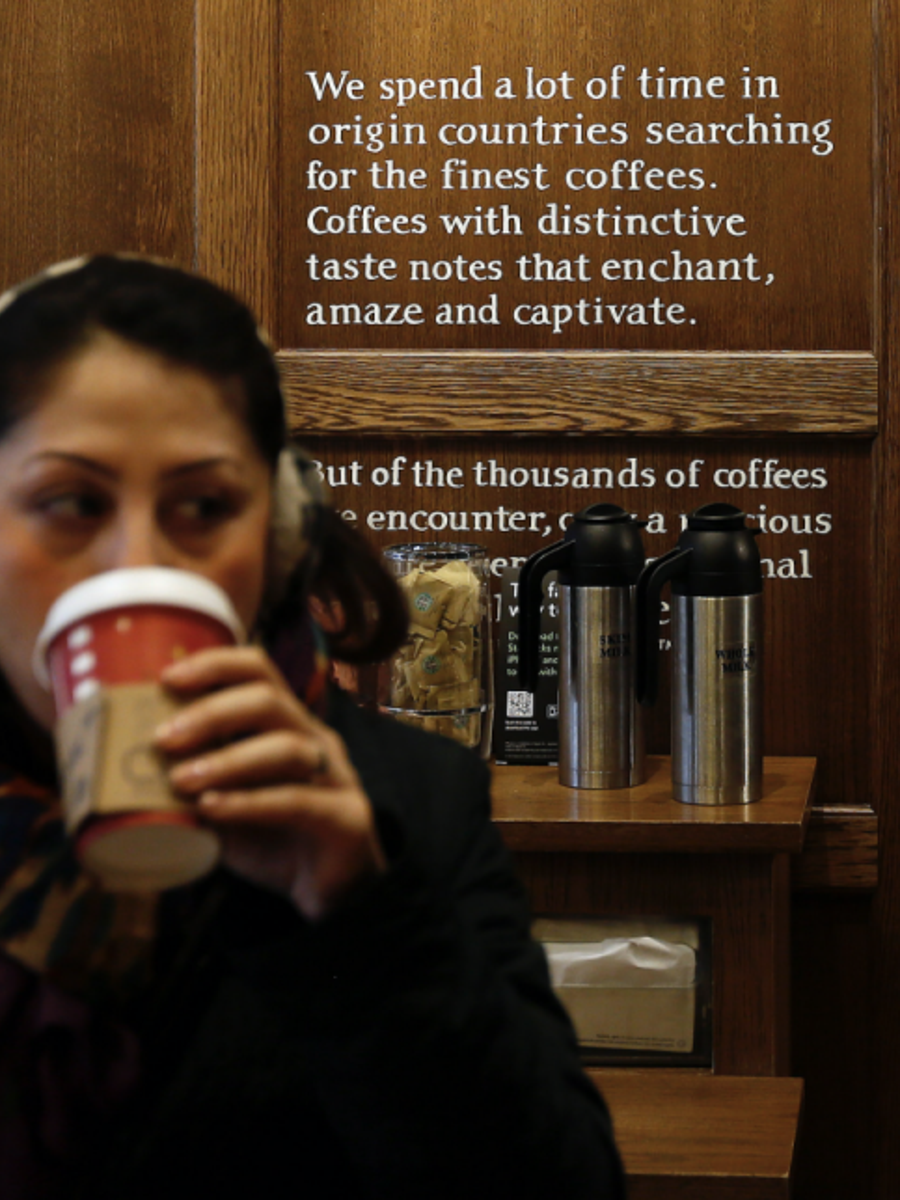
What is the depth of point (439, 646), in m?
2.396
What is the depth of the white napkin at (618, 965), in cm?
222.3
